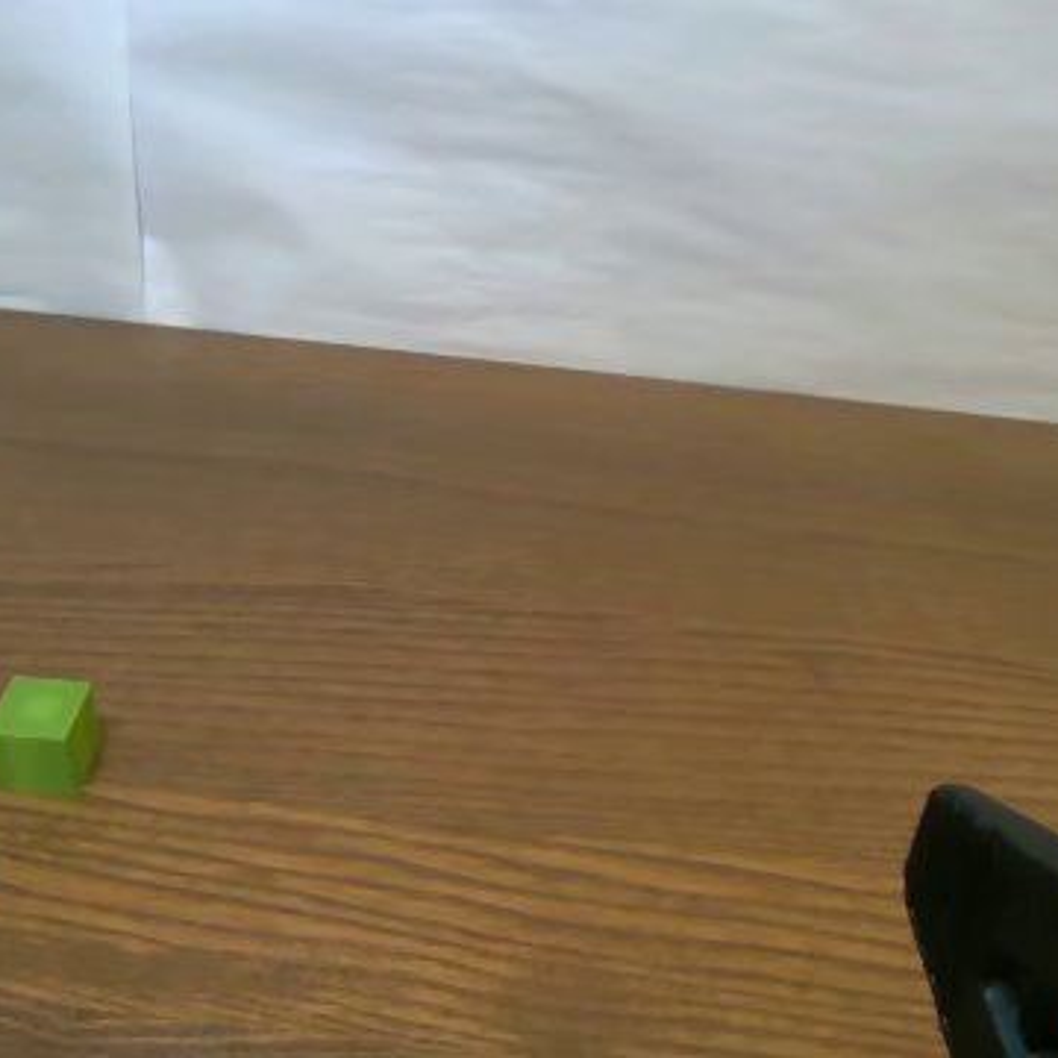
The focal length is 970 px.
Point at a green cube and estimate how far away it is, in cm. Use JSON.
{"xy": [42, 724], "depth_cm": 30.3}
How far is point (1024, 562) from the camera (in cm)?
48.0
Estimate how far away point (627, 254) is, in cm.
58.8
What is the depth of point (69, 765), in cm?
30.4
